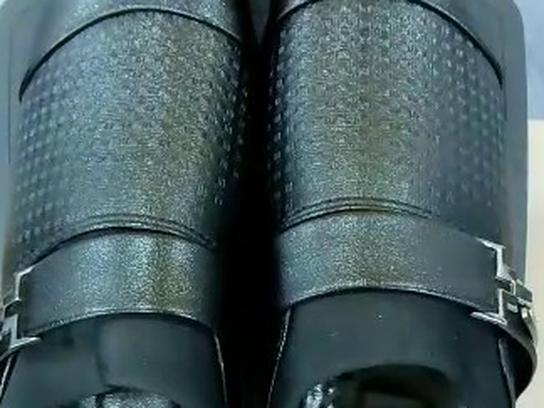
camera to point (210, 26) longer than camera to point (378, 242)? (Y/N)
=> Y
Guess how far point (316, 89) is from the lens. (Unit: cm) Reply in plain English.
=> 16.2 centimeters from the camera.
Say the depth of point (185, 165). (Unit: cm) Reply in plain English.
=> 15.5 centimeters, roughly.
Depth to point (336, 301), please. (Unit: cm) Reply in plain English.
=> It's about 13.5 centimeters away.
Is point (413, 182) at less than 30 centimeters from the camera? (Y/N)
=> Y
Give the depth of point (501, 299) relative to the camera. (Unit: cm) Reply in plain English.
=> It's 14.0 centimeters away.
